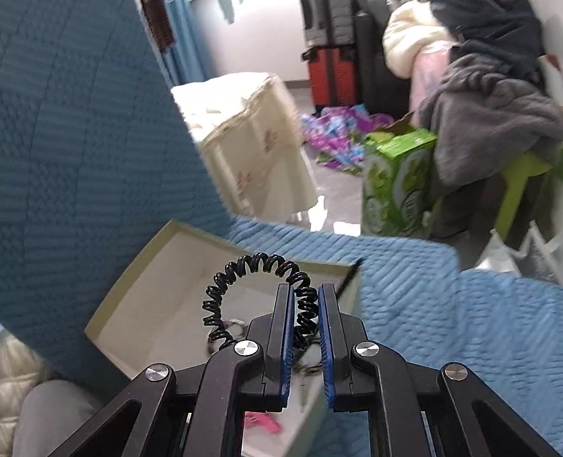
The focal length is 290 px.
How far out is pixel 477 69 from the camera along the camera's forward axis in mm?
470

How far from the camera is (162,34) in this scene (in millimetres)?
1216

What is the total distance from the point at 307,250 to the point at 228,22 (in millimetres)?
1459

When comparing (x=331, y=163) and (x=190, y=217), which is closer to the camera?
(x=190, y=217)

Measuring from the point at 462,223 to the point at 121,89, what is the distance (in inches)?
36.75

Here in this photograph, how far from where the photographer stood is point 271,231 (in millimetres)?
446

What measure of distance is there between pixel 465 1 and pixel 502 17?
0.402ft

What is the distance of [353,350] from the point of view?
0.251ft

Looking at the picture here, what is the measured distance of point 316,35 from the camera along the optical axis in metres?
1.178

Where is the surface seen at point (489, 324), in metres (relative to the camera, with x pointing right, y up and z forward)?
(0.238, -0.115, 0.258)

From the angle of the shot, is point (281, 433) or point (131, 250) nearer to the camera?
point (281, 433)

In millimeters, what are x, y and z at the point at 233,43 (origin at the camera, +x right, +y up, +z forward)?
(-405, 1436, 1912)

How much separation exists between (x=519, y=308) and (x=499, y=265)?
21.6 cm

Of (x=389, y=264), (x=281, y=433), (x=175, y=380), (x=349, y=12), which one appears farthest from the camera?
(x=349, y=12)

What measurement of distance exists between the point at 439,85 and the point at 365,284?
1.915ft

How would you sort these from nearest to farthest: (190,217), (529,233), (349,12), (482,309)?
(482,309)
(190,217)
(529,233)
(349,12)

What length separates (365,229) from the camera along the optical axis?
0.885 m

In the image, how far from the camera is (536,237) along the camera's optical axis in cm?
44.4

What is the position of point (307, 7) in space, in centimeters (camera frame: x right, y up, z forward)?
(10.4, 104.9, 107.6)

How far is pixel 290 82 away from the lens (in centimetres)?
204.9

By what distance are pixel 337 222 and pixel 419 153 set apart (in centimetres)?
41.6

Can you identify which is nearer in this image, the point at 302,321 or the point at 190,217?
the point at 302,321

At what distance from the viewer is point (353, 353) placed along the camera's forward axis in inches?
2.95
